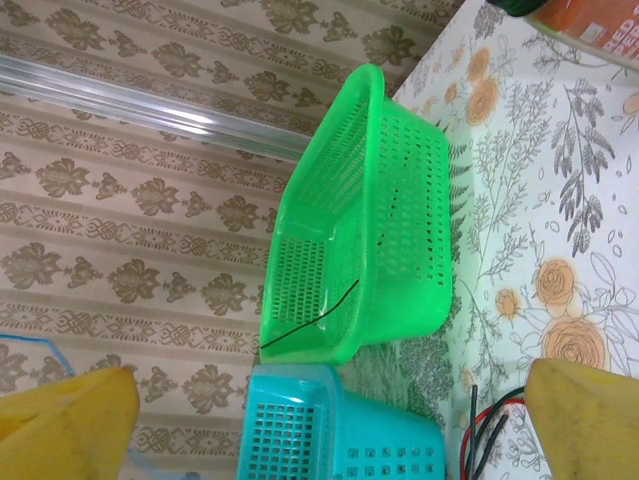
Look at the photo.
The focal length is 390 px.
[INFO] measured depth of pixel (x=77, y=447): 7.4 cm
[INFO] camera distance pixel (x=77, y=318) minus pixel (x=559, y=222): 30.7 cm
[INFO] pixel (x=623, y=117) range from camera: 20.8 cm
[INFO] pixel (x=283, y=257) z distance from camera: 61.7 cm
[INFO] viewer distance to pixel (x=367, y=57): 53.9 cm
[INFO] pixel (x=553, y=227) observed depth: 23.8 cm
